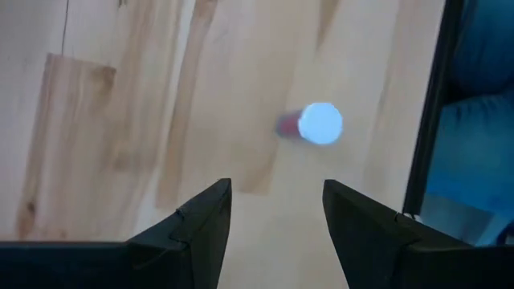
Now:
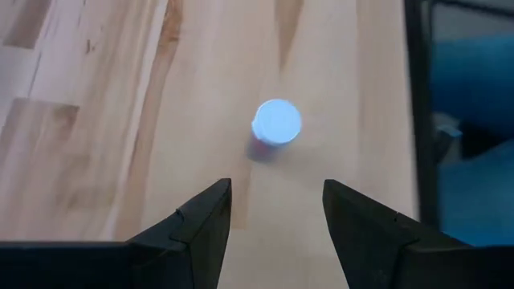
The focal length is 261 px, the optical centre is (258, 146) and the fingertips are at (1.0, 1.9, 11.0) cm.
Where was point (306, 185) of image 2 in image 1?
[322, 170]
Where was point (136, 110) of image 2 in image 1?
[173, 77]
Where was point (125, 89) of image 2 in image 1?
[162, 53]
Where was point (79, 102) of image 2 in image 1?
[116, 63]
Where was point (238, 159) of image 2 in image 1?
[267, 135]
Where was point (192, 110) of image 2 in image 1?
[228, 82]
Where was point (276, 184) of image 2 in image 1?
[298, 161]
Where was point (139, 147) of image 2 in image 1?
[177, 116]
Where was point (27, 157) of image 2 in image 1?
[70, 119]
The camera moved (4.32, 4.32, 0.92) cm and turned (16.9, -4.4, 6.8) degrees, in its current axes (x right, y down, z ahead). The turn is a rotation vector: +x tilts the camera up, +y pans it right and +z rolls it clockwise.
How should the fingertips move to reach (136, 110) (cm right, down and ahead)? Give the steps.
In image 1: (173, 77)
Lens distortion: small
Without the rotation = (173, 77) rotated by (-16.9, 4.4, -6.8) degrees = (194, 165)
Shift in x = 194 − 136 = 58 px
Pixels from centre = 194 − 258 = -64 px
Depth = (focal length × move right − pixels from centre × move ahead) ÷ shift = (261 × 4.32 − (-64) × 0.92) ÷ 58 = (1127.52 − (-58.88)) ÷ 58 = 1186.4 ÷ 58 = 20.5 cm
Right of the camera = (x − centre x) × depth ÷ focal length = (136 − 258) × 20.5 ÷ 261 = -9.6 cm
Down from the camera = (y − centre y) × depth ÷ focal length = (110 − 146) × 20.5 ÷ 261 = -2.8 cm
From the fingertips = (right, down, depth) − fingertips = (-9.6, -2.8, 20.5) − (1.0, 1.9, 11.0) = (-10.6, -4.7, 9.5) cm
Would closing now pinch that exact spot? no
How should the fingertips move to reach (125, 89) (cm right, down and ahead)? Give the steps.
In image 1: (162, 53)
Lens distortion: small
Without the rotation = (162, 53) rotated by (-16.9, 4.4, -6.8) degrees = (183, 144)
Shift in x = 183 − 125 = 58 px
Pixels from centre = 183 − 258 = -75 px
Depth = (focal length × move right − pixels from centre × move ahead) ÷ shift = (261 × 4.32 − (-75) × 0.92) ÷ 58 = (1127.52 − (-69)) ÷ 58 = 1196.52 ÷ 58 = 20.6 cm
Right of the camera = (x − centre x) × depth ÷ focal length = (125 − 258) × 20.6 ÷ 261 = -10.5 cm
Down from the camera = (y − centre y) × depth ÷ focal length = (89 − 146) × 20.6 ÷ 261 = -4.5 cm
From the fingertips = (right, down, depth) − fingertips = (-10.5, -4.5, 20.6) − (1.0, 1.9, 11.0) = (-11.5, -6.4, 9.6) cm
Would closing now pinch that exact spot? no
